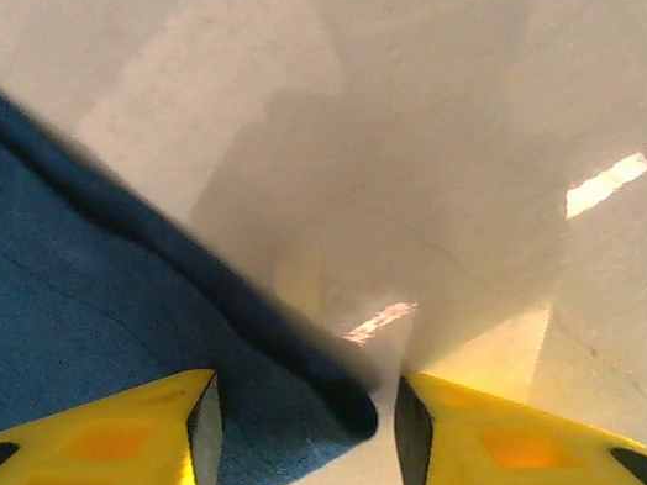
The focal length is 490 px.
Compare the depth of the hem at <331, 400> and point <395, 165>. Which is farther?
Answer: the hem at <331, 400>
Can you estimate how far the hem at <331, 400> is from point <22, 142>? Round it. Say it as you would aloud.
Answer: seven centimetres
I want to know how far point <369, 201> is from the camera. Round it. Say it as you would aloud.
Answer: seven centimetres
